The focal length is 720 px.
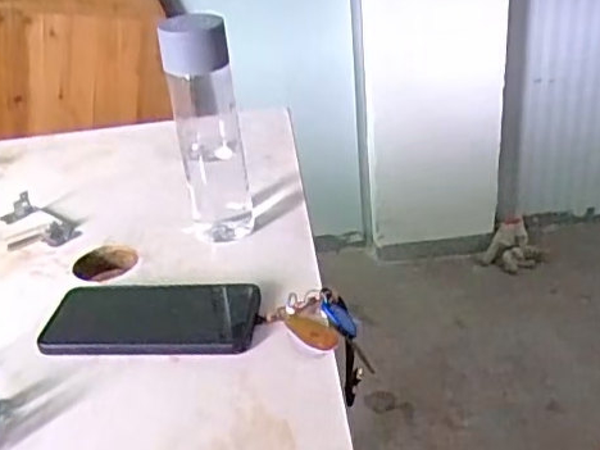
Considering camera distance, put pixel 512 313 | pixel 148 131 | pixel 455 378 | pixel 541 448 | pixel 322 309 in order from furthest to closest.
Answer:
pixel 512 313 > pixel 455 378 > pixel 541 448 > pixel 148 131 > pixel 322 309

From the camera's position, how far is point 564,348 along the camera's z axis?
1.51m

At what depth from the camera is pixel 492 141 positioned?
1.83 meters

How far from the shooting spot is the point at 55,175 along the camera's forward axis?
31.75 inches

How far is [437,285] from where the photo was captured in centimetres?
169.2

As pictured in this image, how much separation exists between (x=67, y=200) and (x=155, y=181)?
0.10 metres

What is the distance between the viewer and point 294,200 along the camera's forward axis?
711mm

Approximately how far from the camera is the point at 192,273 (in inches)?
24.23

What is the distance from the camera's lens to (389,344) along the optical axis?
1.54 meters

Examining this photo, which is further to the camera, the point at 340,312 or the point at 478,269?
the point at 478,269

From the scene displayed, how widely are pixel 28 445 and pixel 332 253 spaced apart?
1430mm

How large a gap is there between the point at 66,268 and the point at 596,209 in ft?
4.76

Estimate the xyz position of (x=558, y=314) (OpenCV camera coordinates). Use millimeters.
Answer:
(595, 207, 1640)

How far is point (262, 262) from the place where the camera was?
0.63 m

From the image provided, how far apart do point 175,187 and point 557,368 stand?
3.265 ft

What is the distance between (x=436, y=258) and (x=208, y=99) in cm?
120.0

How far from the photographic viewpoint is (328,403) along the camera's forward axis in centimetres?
47.5

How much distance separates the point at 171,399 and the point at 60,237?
10.45 inches

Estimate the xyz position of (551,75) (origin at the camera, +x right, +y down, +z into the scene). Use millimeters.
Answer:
(506, -301, 1437)

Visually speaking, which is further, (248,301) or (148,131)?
(148,131)

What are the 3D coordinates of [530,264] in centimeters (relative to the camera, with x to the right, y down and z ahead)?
(55.8, 9.6, 173.0)

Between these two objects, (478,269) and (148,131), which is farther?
(478,269)

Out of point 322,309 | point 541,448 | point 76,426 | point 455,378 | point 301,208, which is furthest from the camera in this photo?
point 455,378
